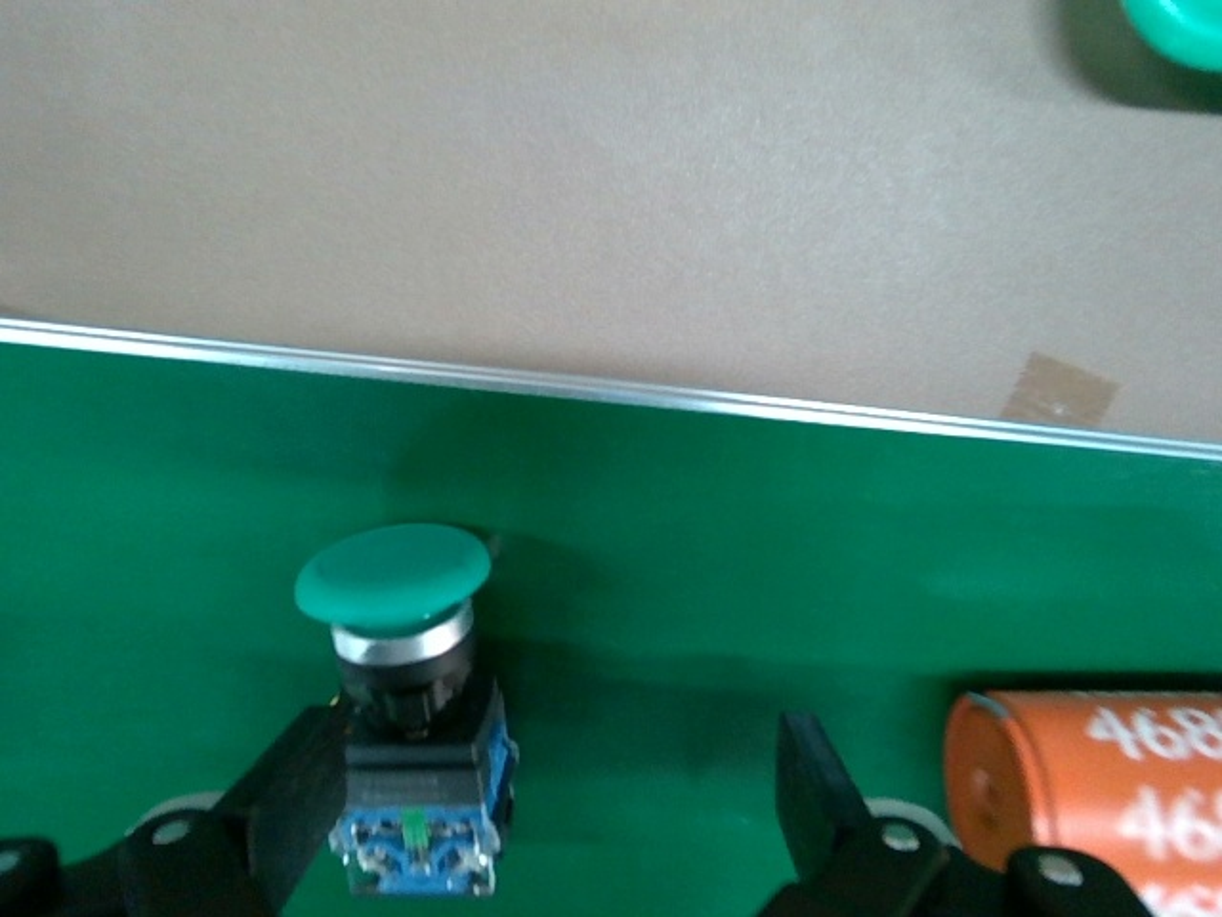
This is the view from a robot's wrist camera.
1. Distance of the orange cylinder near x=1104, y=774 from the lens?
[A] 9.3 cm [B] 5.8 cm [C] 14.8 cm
C
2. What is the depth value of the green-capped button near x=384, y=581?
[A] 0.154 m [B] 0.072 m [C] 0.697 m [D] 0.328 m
A
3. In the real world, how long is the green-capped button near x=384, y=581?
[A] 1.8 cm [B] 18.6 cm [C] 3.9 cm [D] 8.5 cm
C
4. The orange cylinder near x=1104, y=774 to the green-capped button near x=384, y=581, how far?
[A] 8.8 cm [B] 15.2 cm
B
